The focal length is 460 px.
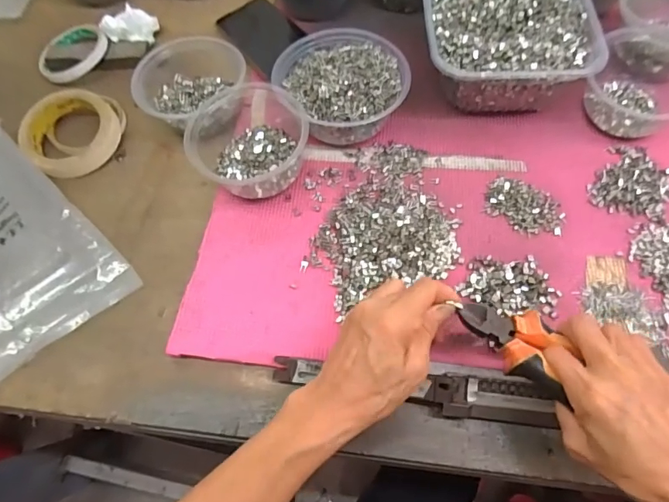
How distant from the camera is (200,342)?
406mm

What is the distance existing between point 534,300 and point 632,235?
126mm

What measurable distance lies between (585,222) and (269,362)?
327 millimetres

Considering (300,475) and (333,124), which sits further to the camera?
(333,124)

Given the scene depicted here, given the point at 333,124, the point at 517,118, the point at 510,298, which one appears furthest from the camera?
the point at 517,118

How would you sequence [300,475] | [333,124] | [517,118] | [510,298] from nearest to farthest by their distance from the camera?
[300,475], [510,298], [333,124], [517,118]

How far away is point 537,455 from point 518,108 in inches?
13.50

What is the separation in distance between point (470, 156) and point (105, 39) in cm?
45.8

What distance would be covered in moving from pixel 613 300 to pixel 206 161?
411 mm

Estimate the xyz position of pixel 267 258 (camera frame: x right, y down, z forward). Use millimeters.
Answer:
(-63, 7, 442)

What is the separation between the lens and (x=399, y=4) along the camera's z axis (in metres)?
0.585

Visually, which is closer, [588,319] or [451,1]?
[588,319]

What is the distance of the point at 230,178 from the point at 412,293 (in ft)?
0.753

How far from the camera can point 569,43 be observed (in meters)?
0.449

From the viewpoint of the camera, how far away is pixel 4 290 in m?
0.447

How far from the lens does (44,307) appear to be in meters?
0.441

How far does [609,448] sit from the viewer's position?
0.276 metres

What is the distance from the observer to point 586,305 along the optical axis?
39.5 cm

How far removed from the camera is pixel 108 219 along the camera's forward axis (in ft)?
1.605

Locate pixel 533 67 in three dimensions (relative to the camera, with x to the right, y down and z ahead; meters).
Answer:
(0.194, -0.179, 0.436)

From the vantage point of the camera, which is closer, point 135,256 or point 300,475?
point 300,475

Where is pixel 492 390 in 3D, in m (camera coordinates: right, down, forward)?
(0.128, 0.112, 0.363)

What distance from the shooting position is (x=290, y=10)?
58.8 cm
